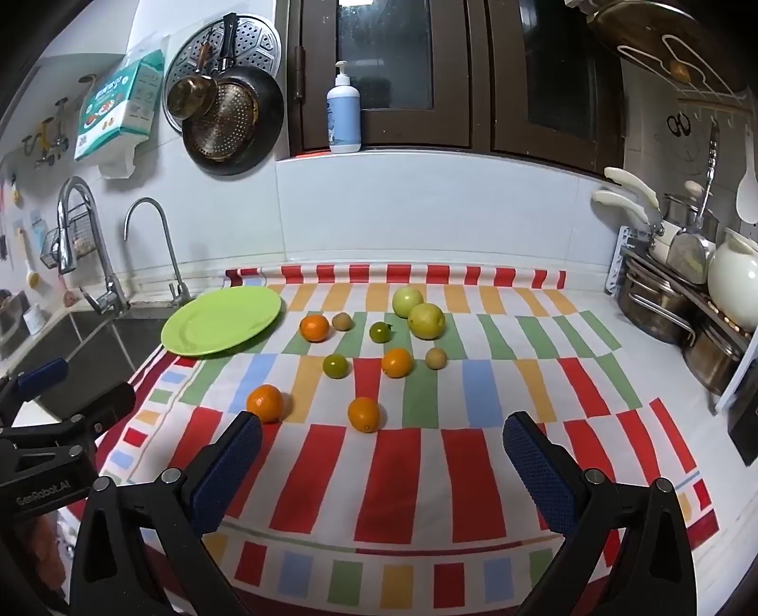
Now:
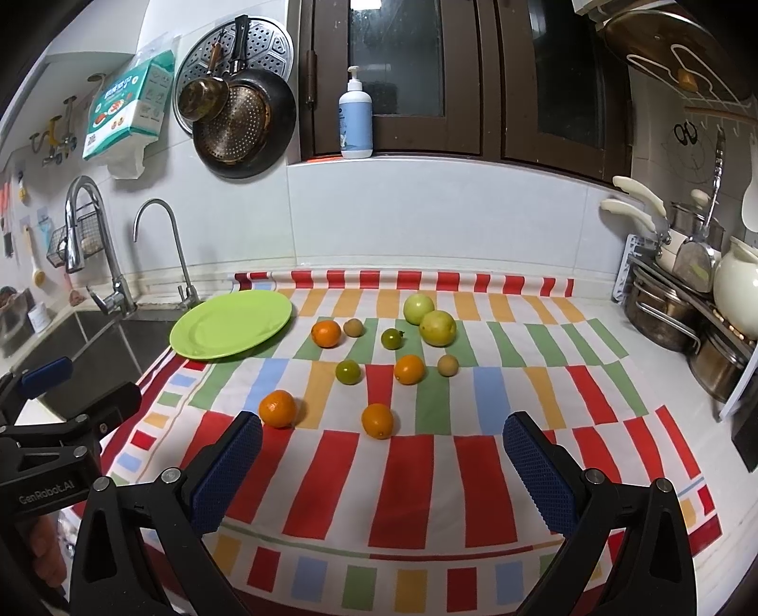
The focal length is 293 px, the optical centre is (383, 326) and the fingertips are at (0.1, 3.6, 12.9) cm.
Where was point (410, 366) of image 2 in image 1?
[397, 360]
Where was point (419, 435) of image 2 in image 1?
[406, 428]
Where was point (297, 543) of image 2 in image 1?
[283, 538]
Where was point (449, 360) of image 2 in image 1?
[437, 353]
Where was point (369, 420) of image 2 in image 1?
[355, 413]
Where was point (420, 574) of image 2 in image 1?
[407, 569]
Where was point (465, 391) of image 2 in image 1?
[454, 384]
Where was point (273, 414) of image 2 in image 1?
[260, 408]
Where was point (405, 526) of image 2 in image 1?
[392, 521]
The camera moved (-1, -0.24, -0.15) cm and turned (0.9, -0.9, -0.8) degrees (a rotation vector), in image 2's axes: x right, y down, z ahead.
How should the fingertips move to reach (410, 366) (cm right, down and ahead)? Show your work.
Same point in image 1: (397, 360)
Lens distortion: small
With the camera's turn undone = (397, 360) rotated by (-0.9, 0.9, 0.8) degrees = (401, 365)
Disparity in x = 401 - 410 = -9 px, too small to triangulate
Depth by eye ≈ 33.0 cm
Right of the camera = (x - centre x) × depth / focal length = (410 - 383) × 33.0 / 293 = 3.0 cm
Down from the camera = (y - centre y) × depth / focal length = (366 - 326) × 33.0 / 293 = 4.5 cm
From the fingertips = (right, down, depth) - fingertips = (3.0, 4.5, 33.0) - (0.1, 3.6, 12.9) = (2.9, 0.9, 20.1) cm
Would the fingertips close on that exact spot? no
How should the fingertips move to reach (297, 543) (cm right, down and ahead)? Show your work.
Same point in image 1: (283, 538)
Lens distortion: too large to triangulate
Depth by eye ≈ 17.7 cm
Right of the camera ≈ -6.8 cm
Down from the camera ≈ 17.2 cm
From the fingertips = (right, down, depth) - fingertips = (-6.8, 17.2, 17.7) - (0.1, 3.6, 12.9) = (-6.9, 13.6, 4.8) cm
Would the fingertips close on that exact spot? no
